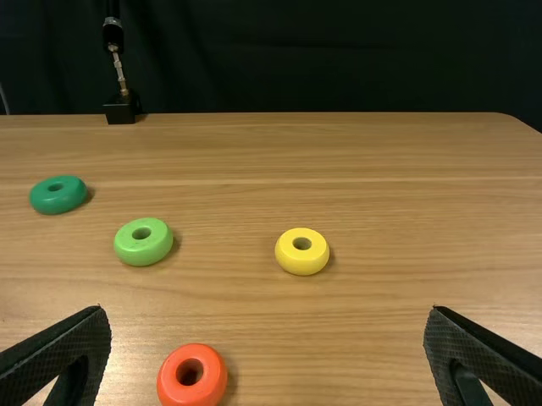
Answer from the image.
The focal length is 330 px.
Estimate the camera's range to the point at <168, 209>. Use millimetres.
About 372 mm.
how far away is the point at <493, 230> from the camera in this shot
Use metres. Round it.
About 0.34 m.
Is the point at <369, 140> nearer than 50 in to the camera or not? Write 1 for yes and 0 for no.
1
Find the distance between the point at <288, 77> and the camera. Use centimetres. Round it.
About 67 cm.
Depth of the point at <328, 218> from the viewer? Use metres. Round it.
About 0.36 m.
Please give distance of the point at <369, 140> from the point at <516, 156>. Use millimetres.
About 209 mm.
